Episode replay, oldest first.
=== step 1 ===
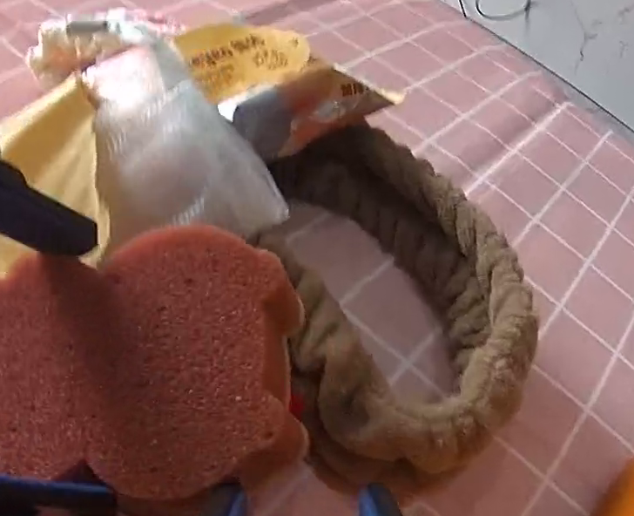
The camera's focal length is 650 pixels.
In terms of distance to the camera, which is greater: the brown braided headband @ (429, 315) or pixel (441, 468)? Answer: That would be the brown braided headband @ (429, 315).
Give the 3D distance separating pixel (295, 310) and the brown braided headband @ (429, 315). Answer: 12.7 centimeters or so.
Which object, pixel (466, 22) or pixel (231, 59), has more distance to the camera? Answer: Pixel (466, 22), it's more distant.
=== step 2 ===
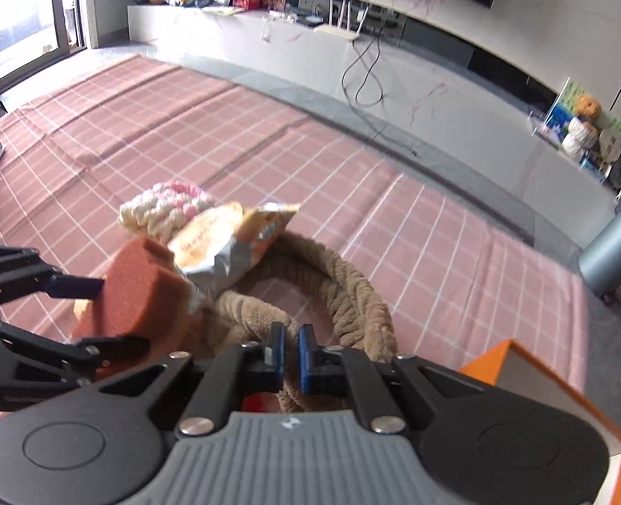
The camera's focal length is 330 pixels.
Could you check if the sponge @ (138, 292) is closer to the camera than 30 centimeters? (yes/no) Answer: yes
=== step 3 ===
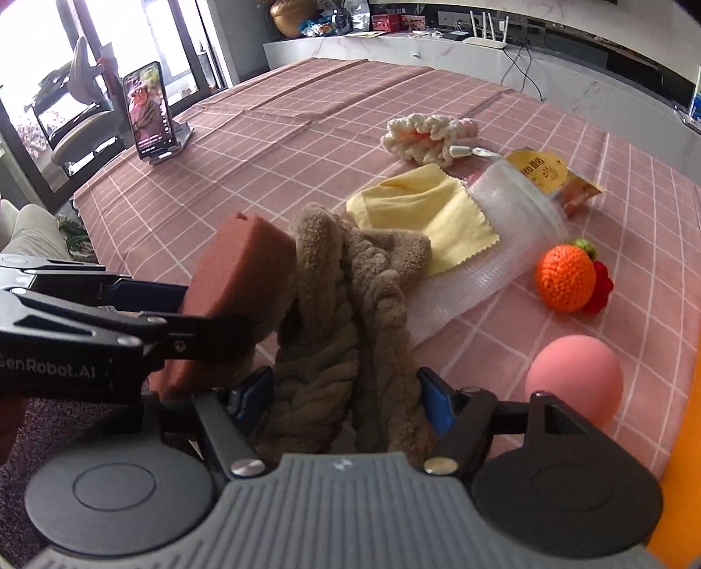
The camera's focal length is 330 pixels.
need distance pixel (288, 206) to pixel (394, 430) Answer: Straight line: 21.9 centimeters.
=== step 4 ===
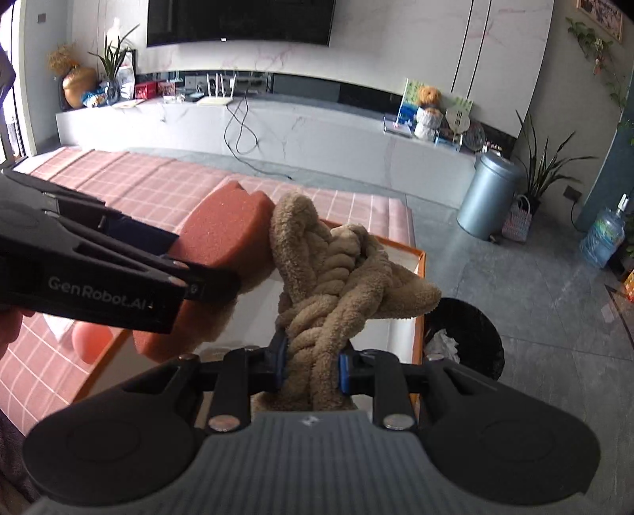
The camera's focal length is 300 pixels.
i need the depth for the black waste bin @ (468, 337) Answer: Its depth is about 64.8 centimeters.
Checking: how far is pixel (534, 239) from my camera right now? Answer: Its depth is about 141.7 centimeters.
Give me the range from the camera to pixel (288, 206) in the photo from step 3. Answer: 28.5 centimeters or so.
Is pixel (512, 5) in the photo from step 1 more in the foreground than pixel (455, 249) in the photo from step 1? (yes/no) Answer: no
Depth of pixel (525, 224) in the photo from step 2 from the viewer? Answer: The depth is 113.6 centimeters.
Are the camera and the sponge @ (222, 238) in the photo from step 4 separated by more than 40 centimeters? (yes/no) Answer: no
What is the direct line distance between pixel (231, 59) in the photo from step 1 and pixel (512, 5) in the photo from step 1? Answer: I get 127.8 centimeters.
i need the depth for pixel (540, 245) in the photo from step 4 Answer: Close to 138.2 centimeters.
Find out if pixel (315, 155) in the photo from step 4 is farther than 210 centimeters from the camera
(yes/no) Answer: no
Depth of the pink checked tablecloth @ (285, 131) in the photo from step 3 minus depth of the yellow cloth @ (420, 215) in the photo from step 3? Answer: Looks like 15.7 centimeters.
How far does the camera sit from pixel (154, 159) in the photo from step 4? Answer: Around 62.8 centimeters.
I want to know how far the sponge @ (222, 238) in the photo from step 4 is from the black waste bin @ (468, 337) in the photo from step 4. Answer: I get 67.7 centimeters.
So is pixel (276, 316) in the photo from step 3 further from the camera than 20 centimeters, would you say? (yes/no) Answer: no
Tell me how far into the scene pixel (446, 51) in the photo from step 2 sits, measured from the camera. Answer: The depth is 118.8 centimeters.
